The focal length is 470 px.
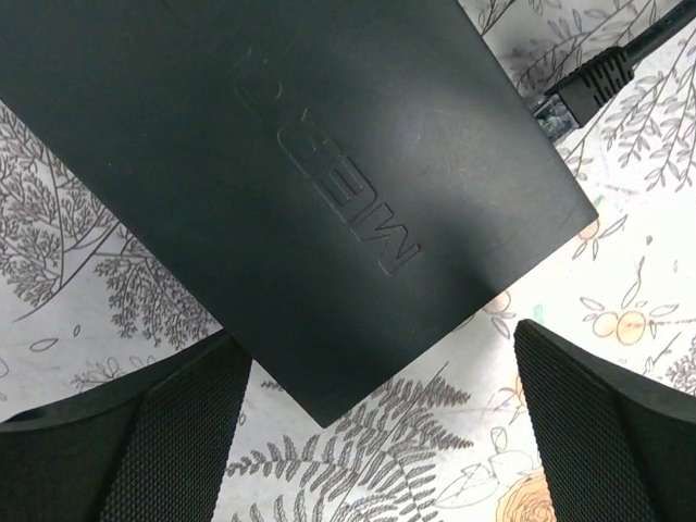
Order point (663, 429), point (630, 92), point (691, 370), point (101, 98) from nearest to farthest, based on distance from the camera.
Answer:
point (663, 429)
point (101, 98)
point (630, 92)
point (691, 370)

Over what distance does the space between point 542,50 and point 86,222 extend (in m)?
0.15

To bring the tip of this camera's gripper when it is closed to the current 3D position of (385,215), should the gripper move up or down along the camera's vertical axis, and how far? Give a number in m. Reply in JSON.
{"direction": "up", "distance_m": 0.032}

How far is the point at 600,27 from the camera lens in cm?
13.5

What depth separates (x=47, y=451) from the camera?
63 mm

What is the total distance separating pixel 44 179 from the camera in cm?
14.5

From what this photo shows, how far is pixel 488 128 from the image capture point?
117 mm

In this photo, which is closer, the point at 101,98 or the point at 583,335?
the point at 101,98

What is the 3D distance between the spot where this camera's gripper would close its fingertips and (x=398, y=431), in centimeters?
4.4

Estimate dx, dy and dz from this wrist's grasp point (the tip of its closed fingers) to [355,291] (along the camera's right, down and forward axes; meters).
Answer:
(-0.010, -0.012, -0.022)

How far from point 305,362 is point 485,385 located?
0.07m

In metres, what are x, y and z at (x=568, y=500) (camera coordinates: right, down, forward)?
(0.051, 0.055, 0.102)

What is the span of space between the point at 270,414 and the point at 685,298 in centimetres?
15.2

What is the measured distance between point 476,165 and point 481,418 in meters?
0.10

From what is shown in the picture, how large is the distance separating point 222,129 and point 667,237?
146 millimetres

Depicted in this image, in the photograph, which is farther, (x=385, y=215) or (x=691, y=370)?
(x=691, y=370)

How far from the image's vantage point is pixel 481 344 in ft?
0.52

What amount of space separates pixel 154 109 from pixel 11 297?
0.08 meters

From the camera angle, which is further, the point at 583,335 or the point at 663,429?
the point at 583,335

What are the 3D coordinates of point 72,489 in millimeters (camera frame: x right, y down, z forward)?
(-38, 32, 67)

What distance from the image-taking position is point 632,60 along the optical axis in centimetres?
12.4

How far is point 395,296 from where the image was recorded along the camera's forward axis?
127mm

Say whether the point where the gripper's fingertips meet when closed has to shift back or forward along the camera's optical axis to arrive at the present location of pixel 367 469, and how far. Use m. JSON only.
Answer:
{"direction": "forward", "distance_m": 0.020}

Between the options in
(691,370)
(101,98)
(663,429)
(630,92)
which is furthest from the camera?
(691,370)

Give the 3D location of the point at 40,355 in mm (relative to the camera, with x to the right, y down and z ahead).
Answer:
(-97, 30, 157)

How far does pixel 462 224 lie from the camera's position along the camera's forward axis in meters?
0.12

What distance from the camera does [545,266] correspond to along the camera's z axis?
0.499ft
